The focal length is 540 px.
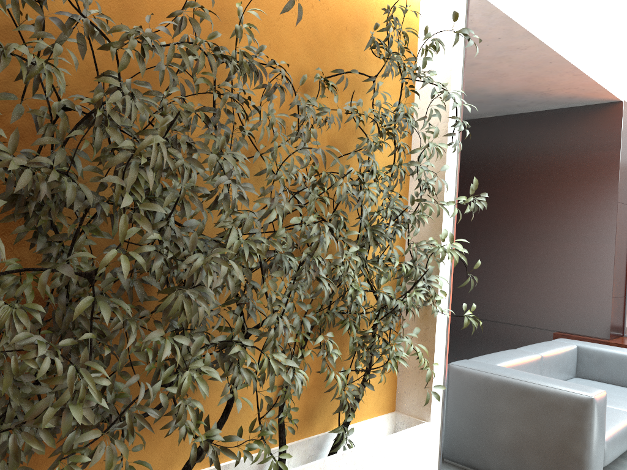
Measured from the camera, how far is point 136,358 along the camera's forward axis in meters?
2.10

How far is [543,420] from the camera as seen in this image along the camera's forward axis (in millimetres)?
3134

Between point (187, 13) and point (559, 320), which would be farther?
point (559, 320)

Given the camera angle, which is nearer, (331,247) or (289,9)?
(289,9)

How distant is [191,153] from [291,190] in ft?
2.84

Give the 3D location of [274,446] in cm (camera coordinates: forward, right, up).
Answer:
(263, -19, -103)

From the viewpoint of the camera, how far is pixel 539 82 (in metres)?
5.03

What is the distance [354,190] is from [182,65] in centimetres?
99

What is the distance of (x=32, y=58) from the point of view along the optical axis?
4.84 ft

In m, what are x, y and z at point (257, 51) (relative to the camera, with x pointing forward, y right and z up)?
(2.15, -0.22, 0.73)

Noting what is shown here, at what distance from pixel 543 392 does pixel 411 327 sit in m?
0.84

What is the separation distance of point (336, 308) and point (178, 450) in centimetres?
102

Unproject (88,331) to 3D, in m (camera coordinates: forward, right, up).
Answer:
(1.75, -0.73, -0.31)

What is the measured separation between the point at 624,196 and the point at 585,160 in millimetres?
540

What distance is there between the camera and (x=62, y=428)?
1.40 m

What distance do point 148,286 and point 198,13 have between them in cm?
103

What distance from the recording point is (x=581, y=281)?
18.4ft

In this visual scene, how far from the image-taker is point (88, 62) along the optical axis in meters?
1.93

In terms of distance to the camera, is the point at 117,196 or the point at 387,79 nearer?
the point at 117,196

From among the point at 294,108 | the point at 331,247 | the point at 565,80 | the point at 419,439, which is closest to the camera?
the point at 294,108

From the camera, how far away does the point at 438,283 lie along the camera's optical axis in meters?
3.16

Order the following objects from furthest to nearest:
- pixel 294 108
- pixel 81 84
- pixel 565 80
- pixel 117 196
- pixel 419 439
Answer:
pixel 565 80
pixel 419 439
pixel 294 108
pixel 81 84
pixel 117 196

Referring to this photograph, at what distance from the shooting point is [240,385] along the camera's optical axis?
2092mm
